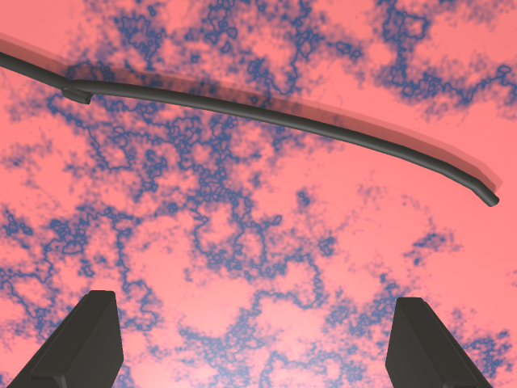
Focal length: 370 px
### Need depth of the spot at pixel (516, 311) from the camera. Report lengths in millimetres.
203 mm.

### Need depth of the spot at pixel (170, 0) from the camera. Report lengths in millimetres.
158 mm.

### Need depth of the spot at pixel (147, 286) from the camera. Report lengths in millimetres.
196 mm.

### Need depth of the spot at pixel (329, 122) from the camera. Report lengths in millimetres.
173 mm.

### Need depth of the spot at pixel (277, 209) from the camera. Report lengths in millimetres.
185 mm.

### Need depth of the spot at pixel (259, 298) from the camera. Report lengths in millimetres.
199 mm.

